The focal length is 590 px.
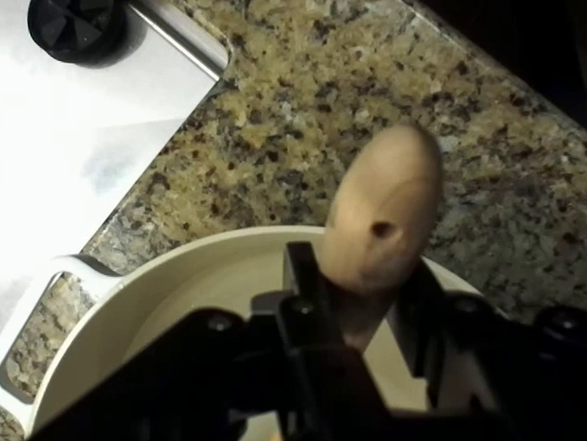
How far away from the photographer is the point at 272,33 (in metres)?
0.358

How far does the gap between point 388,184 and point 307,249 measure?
4.6 cm

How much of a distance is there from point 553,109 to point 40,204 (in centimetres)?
42.8

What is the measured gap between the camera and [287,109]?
1.172 feet

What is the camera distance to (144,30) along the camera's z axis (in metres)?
0.524

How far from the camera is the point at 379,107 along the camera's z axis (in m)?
0.354

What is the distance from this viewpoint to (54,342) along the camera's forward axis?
1.200ft

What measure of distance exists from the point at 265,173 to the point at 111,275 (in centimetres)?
12.9

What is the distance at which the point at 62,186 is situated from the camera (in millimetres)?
531

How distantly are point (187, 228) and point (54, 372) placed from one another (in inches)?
5.14

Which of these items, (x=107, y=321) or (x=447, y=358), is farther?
(x=107, y=321)

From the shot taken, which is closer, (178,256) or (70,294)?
(178,256)

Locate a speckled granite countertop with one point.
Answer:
[284, 99]

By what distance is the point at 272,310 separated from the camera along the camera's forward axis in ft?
0.441

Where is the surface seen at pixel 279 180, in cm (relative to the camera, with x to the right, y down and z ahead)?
(-0.9, -2.5, 35.7)

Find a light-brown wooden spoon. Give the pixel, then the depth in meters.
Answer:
[385, 196], 0.133 meters

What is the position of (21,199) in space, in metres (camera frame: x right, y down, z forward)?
(-0.255, -0.020, 0.534)

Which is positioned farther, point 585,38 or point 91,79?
point 585,38

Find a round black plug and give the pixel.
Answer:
(74, 16)

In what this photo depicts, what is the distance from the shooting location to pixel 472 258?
0.350m
